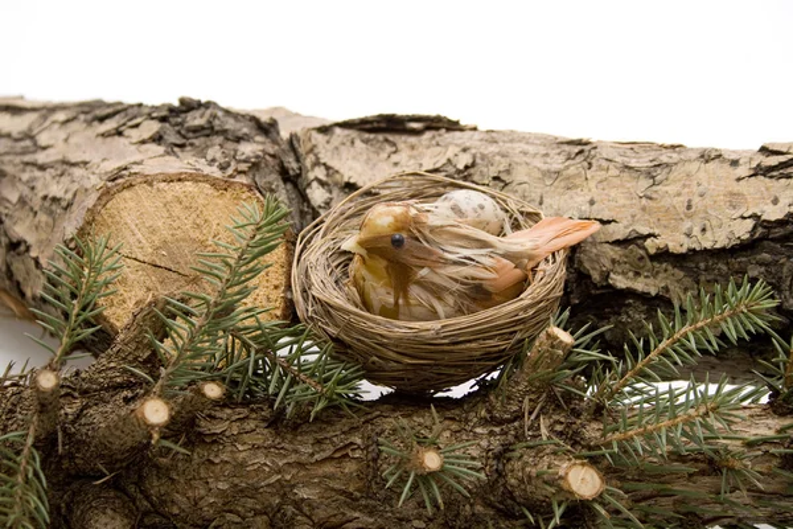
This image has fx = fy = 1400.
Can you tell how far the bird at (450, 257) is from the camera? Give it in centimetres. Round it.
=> Approx. 49 cm.
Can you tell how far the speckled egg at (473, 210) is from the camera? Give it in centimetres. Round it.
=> Approx. 52 cm.
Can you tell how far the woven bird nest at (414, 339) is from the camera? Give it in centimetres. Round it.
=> Approx. 46 cm.
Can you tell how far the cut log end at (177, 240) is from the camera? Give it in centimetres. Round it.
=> Approx. 56 cm.
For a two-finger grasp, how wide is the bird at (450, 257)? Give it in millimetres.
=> Approx. 41 mm.
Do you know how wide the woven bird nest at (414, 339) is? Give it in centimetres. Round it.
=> Approx. 9 cm.
